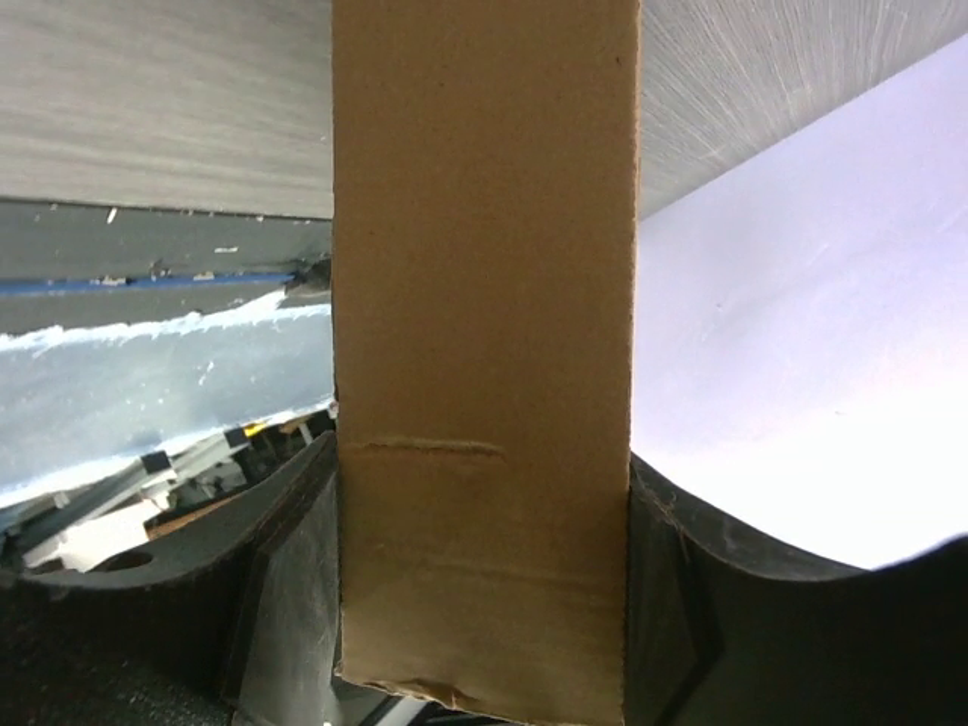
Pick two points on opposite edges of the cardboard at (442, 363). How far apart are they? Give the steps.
Real size ~ 5.7 cm
Opposite edges: (336, 363), (628, 363)
Apparent size = 628 - 336 = 292 px
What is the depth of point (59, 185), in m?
0.196
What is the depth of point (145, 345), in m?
0.366
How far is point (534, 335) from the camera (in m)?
0.110
